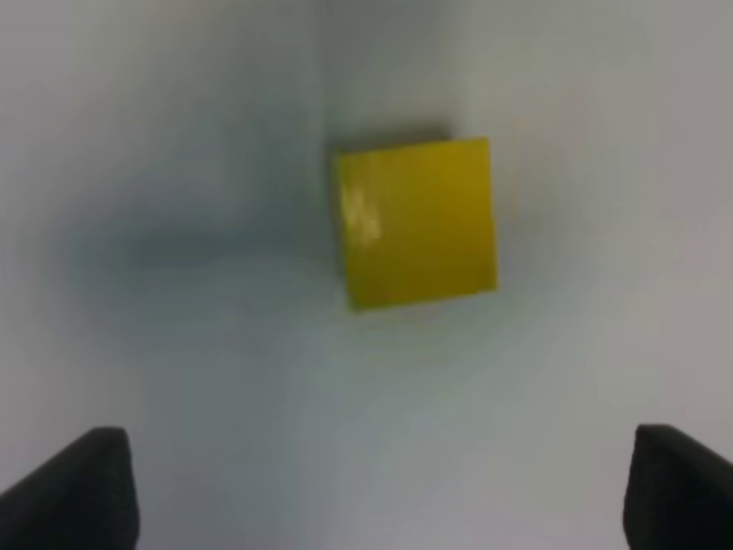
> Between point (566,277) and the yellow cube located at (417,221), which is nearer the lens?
The yellow cube located at (417,221)
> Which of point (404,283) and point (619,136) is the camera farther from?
Point (619,136)
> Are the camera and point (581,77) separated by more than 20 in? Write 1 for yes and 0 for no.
0
